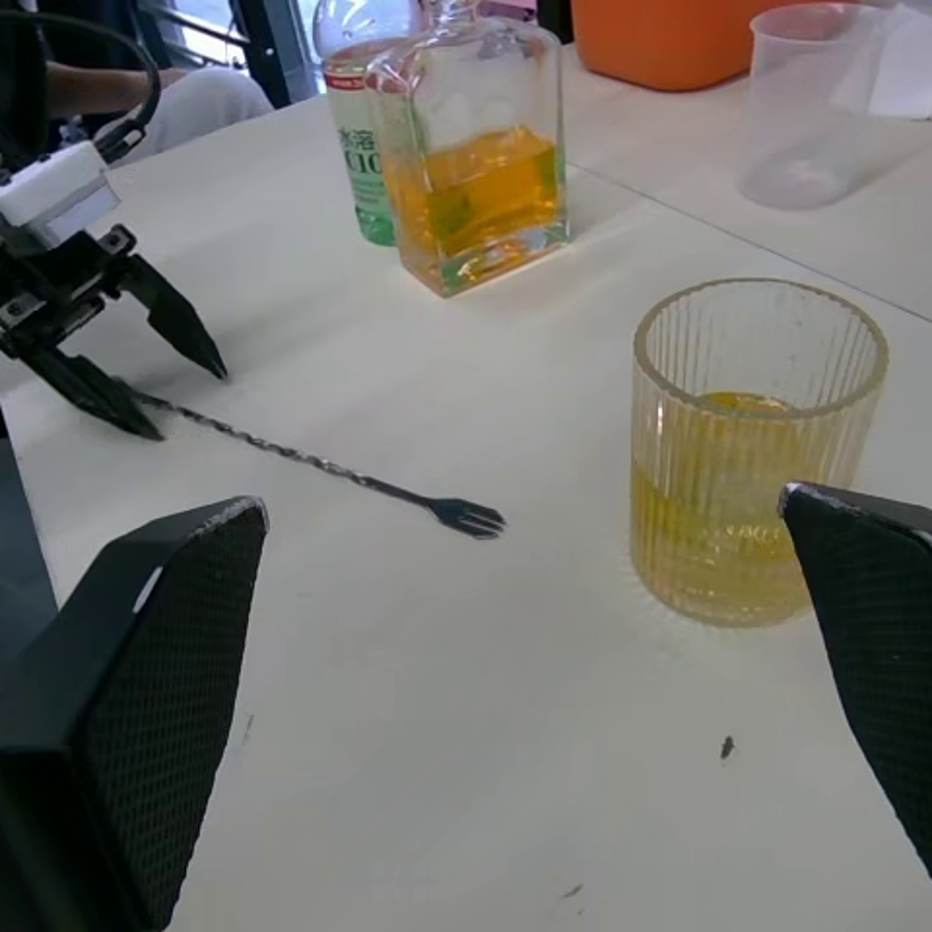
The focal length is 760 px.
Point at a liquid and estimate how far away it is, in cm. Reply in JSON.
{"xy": [484, 208], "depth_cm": 41.2}
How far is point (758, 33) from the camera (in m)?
0.404
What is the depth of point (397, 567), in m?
0.294
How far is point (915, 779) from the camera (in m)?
0.076
